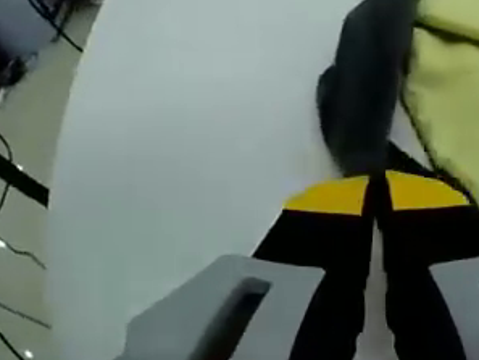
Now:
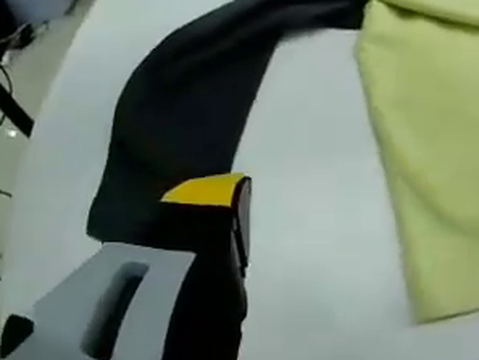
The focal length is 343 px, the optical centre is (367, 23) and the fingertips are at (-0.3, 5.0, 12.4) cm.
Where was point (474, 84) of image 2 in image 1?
out of view
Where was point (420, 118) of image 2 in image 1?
out of view
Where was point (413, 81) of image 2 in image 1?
[473, 123]
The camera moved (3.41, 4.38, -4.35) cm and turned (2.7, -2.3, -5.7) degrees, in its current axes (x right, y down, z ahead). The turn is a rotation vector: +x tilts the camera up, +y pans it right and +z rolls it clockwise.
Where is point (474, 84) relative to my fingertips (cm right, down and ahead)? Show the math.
Match in image 1: out of view, so can't triangulate
Depth by eye ≈ 24.0 cm
Right of the camera ≈ 7.9 cm
Down from the camera ≈ 4.5 cm
Offset = (right, down, depth) - fingertips = (7.9, 4.5, 24.0) - (-0.3, 5.0, 12.4) = (8.2, -0.5, 11.6) cm
Between the fingers? no
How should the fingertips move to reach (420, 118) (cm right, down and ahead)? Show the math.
Match in image 1: out of view, so can't triangulate
Depth by eye ≈ 22.0 cm
Right of the camera ≈ 3.5 cm
Down from the camera ≈ 6.3 cm
Offset = (right, down, depth) - fingertips = (3.5, 6.3, 22.0) - (-0.3, 5.0, 12.4) = (3.8, 1.3, 9.6) cm
Between the fingers? no
